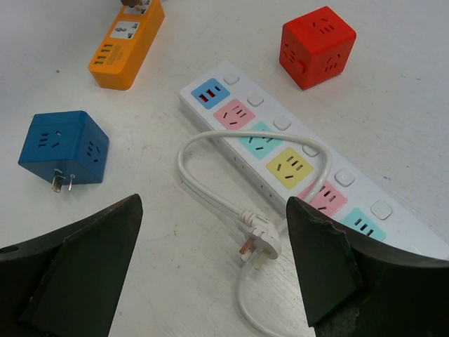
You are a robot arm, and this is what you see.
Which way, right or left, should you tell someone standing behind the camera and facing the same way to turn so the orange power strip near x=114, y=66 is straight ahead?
left
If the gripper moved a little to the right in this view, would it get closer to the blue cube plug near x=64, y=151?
no
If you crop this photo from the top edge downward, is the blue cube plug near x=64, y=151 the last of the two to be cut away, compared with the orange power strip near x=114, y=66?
yes
